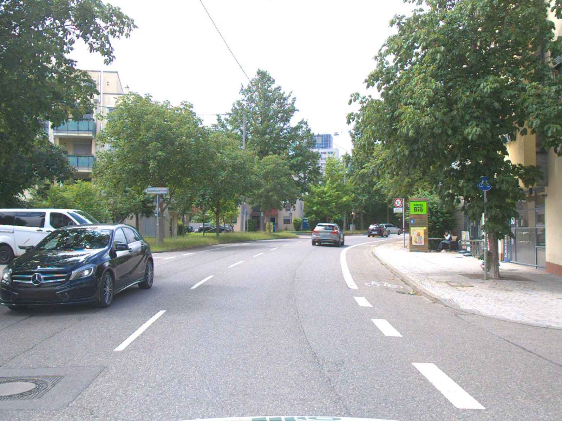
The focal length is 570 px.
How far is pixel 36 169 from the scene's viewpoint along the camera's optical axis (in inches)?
1078

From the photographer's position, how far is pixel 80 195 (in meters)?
37.7

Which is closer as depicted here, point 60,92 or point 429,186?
point 60,92

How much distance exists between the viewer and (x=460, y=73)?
54.9ft

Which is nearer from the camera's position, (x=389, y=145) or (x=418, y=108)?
(x=418, y=108)

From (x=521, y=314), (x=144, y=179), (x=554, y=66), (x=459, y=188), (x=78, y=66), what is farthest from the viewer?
(x=144, y=179)

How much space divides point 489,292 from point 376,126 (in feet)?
18.6

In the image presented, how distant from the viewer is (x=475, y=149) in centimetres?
1759

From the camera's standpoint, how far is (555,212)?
61.1 feet

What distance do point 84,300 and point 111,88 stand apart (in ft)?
151

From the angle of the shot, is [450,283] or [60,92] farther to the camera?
[450,283]

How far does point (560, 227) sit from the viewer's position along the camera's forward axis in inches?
718

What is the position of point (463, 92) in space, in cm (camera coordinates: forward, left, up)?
(1564, -500, 309)

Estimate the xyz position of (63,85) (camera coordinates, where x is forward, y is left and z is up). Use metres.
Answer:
(13.27, 5.14, 2.83)

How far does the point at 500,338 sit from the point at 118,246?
696 cm

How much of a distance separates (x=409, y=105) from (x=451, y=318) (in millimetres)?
8573

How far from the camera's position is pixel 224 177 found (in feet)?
140

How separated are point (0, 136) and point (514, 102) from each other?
1473 cm

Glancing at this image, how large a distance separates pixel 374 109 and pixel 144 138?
16.2 metres

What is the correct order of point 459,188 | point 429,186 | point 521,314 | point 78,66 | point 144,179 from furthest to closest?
point 429,186 > point 144,179 > point 459,188 > point 78,66 > point 521,314

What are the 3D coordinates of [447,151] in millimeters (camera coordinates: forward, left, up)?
(19456, -5668, 1922)

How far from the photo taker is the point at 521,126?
53.4 feet

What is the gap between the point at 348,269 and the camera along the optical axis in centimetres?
2031
